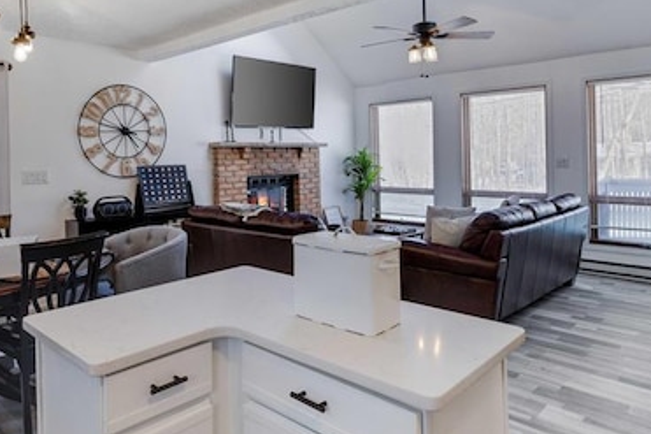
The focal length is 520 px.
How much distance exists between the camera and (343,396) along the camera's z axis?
1.30 meters

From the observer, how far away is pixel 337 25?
270 inches

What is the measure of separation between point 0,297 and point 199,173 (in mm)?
3774

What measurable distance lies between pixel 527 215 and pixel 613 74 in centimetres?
311

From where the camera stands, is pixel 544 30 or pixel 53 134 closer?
pixel 53 134

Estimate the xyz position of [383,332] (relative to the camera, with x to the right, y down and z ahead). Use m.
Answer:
(0.15, 0.31, 1.49)

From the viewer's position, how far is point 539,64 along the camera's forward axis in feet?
21.4

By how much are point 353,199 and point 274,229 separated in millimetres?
4226

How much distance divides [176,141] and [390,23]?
3.02 m

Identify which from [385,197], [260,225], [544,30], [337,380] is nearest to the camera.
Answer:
[337,380]

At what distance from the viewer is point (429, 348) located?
1384mm

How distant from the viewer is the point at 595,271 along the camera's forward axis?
6.16m

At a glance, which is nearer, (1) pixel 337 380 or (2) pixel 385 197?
(1) pixel 337 380

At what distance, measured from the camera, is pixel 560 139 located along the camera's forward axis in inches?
255

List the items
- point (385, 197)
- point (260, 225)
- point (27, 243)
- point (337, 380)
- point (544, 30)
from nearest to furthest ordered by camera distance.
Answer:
point (337, 380)
point (27, 243)
point (260, 225)
point (544, 30)
point (385, 197)

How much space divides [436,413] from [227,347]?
0.65m

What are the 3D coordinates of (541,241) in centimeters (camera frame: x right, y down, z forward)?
(166, 17, 427)

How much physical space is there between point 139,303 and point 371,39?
19.5ft

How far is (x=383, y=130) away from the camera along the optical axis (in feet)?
26.9

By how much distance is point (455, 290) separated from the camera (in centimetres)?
361

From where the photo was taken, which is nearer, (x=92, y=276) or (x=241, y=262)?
(x=92, y=276)

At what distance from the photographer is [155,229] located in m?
3.94

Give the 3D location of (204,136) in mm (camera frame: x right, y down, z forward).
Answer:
(-1462, -978, 6119)
